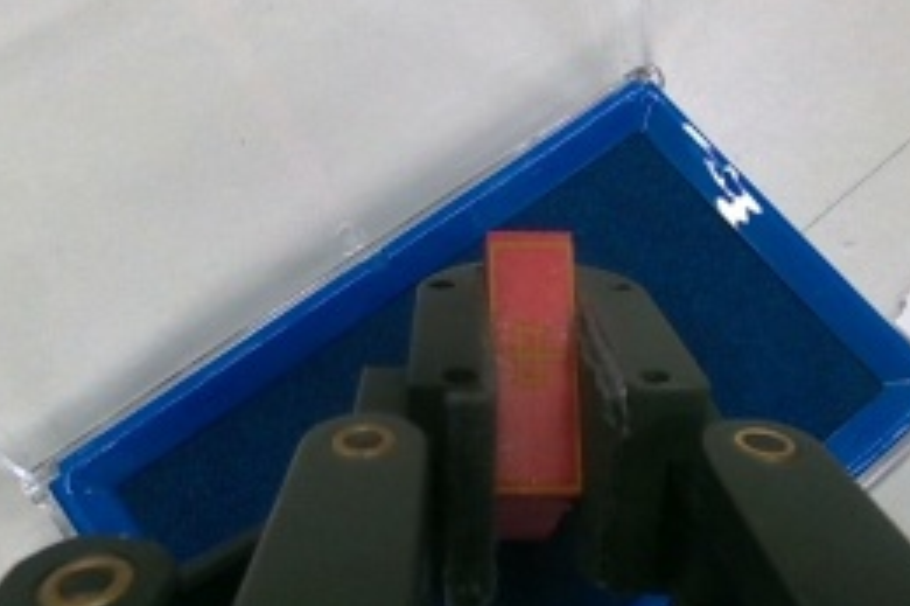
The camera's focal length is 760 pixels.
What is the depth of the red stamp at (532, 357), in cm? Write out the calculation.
Real size ≈ 4.5 cm
Edge pixels: (528, 231), (540, 536)
Apparent size = √((540 - 528)² + (536 - 231)²) = 305 px
Distance = focal length × real size / apparent size = 760 × 4.5 / 305 = 11.2 cm
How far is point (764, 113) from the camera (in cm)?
16.5
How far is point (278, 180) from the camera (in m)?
0.16
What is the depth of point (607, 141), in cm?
14.4
